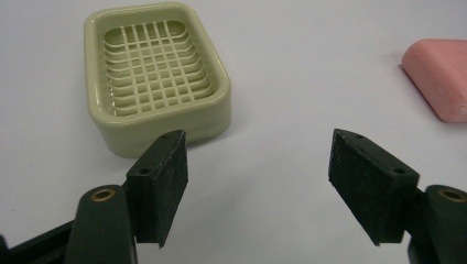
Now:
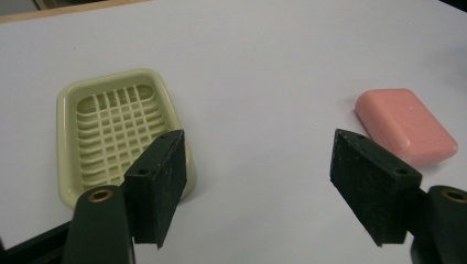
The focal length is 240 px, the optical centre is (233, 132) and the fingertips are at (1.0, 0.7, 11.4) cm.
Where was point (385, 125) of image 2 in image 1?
[441, 74]
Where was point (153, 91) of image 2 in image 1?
[185, 29]
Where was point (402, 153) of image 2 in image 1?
[463, 102]
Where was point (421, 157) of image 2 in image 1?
out of view
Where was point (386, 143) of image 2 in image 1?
[441, 94]
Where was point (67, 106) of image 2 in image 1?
[94, 36]
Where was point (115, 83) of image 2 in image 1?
[144, 15]
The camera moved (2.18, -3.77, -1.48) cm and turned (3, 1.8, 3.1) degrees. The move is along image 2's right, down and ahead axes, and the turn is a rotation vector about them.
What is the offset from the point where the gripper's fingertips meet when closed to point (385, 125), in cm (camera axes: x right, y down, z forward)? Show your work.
Same point in image 1: (441, 74)
Lens distortion: small
Corrected for the turn = (441, 74) rotated by (-3, -1.8, -3.1) degrees = (423, 78)
Shift in y = 78 - 125 = -47 px
Pixels from centre = 78 - 132 = -54 px
Depth = (focal length * move down - pixels from centre * move ahead) / shift = (240 * (-3.77) - (-54) * (-1.48)) / (-47) = (-904.8 - 79.92) / (-47) = -984.72 / (-47) = 21.0 cm
Right of the camera = (x - centre x) * depth / focal length = (385 - 233) * 21.0 / 240 = 13.3 cm
Down from the camera = (y - centre y) * depth / focal length = (125 - 132) * 21.0 / 240 = -0.6 cm
From the fingertips = (right, down, depth) - fingertips = (13.3, -0.6, 21.0) - (1.0, 0.7, 11.4) = (12.3, -1.3, 9.6) cm
Between the fingers? no
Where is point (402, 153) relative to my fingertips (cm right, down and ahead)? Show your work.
Same point in image 1: (463, 102)
Lens distortion: small
Corrected for the turn = (463, 102) rotated by (-3, -1.8, -3.1) degrees = (446, 104)
Shift in y = 104 - 153 = -49 px
Pixels from centre = 104 - 132 = -28 px
Depth = (focal length * move down - pixels from centre * move ahead) / shift = (240 * (-3.77) - (-28) * (-1.48)) / (-49) = (-904.8 - 41.44) / (-49) = -946.24 / (-49) = 19.3 cm
Right of the camera = (x - centre x) * depth / focal length = (402 - 233) * 19.3 / 240 = 13.6 cm
Down from the camera = (y - centre y) * depth / focal length = (153 - 132) * 19.3 / 240 = 1.7 cm
From the fingertips = (right, down, depth) - fingertips = (13.6, 1.7, 19.3) - (1.0, 0.7, 11.4) = (12.6, 1.0, 7.9) cm
Between the fingers? no
